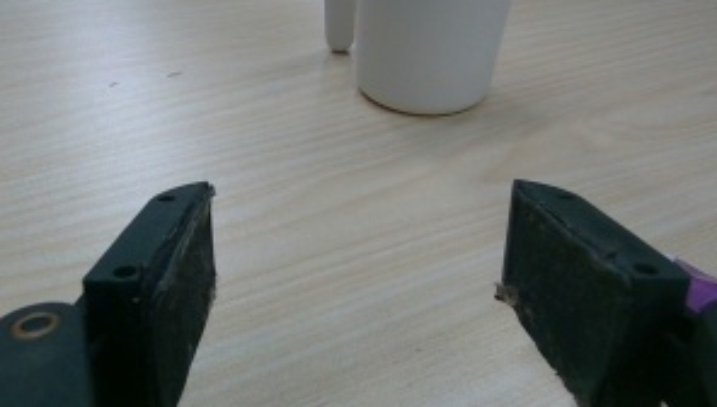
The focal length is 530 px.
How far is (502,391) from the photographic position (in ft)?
0.467

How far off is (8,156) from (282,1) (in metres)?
0.235

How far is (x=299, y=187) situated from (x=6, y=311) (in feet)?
0.345

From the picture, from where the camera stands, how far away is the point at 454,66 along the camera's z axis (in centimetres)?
23.5

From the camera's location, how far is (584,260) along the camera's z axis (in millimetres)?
79

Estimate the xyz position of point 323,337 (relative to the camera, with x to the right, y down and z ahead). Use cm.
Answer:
(-1.0, 3.8, 15.1)

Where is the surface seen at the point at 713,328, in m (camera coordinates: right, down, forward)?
(0.041, 0.014, 0.064)

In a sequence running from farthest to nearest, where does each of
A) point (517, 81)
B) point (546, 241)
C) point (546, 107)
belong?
1. point (517, 81)
2. point (546, 107)
3. point (546, 241)

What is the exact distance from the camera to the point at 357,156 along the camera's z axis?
8.83 inches

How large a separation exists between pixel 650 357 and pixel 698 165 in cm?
19.5

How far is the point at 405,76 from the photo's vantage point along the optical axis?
242 mm

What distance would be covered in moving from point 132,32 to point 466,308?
27.8 centimetres

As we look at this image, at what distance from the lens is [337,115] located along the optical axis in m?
0.251

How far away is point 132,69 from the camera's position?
282 mm

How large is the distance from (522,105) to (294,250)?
0.502 ft

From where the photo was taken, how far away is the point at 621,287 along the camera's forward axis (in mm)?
72

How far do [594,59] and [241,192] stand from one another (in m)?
0.236

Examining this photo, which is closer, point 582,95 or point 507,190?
point 507,190

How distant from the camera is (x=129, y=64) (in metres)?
0.286

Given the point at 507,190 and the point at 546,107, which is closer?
the point at 507,190

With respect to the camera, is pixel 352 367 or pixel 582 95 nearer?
pixel 352 367

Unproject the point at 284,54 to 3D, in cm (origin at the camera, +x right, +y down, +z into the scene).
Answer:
(-4.4, -8.8, 30.5)

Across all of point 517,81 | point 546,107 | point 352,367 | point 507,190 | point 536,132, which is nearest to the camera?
point 352,367
